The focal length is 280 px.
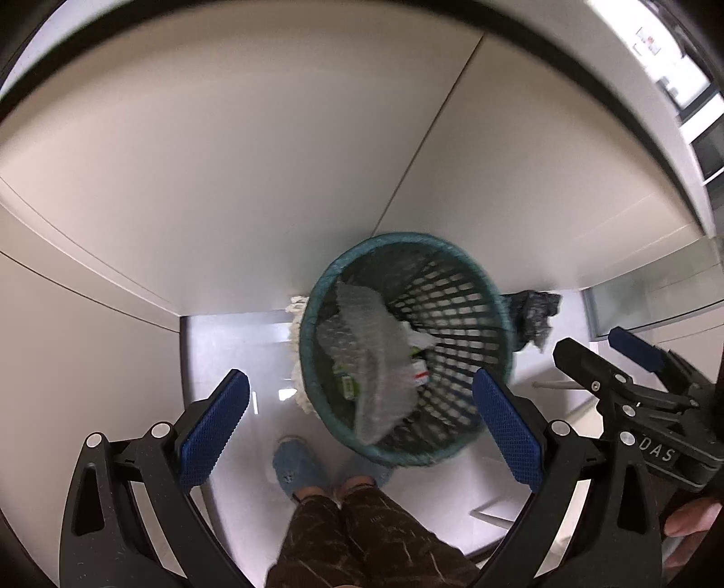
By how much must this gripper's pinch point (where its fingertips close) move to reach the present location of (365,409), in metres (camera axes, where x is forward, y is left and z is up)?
(0.134, -0.006, -0.077)

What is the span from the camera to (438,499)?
2.446 ft

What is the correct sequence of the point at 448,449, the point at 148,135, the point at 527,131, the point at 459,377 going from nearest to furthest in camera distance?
the point at 148,135 < the point at 527,131 < the point at 448,449 < the point at 459,377

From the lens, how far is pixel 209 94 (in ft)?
0.359

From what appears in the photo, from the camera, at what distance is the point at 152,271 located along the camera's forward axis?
33.1 centimetres

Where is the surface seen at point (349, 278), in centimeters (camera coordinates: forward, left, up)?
(35.6, 1.3, 2.4)

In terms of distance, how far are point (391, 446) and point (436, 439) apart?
0.064 metres

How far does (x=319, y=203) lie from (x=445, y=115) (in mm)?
143

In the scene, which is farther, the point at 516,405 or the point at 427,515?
the point at 427,515

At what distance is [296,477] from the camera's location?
63.3 centimetres

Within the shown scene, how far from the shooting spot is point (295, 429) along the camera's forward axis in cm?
72.6

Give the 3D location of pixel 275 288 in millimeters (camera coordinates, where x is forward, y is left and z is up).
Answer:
(506, 158, 17)

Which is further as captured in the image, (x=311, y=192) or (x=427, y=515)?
(x=427, y=515)

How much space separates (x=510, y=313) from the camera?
86.0 cm

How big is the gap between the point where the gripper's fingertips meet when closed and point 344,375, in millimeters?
168

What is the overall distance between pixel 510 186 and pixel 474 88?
0.141m

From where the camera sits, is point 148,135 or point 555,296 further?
point 555,296

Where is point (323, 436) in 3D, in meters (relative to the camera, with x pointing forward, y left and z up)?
(0.737, 0.104, -0.405)

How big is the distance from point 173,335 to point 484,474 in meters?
1.100

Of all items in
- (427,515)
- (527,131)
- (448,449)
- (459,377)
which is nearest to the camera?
(527,131)

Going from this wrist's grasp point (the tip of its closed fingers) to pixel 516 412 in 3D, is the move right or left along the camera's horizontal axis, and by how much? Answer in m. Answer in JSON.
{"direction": "right", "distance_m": 0.049}

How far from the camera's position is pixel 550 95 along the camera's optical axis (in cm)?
11.8

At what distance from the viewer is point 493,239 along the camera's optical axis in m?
0.382

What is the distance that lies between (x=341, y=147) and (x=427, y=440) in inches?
13.09

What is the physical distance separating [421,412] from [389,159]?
0.353m

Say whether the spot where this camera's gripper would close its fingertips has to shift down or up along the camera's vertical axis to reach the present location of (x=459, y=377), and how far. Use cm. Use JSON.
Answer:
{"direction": "down", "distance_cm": 9.1}

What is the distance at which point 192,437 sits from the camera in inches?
2.43
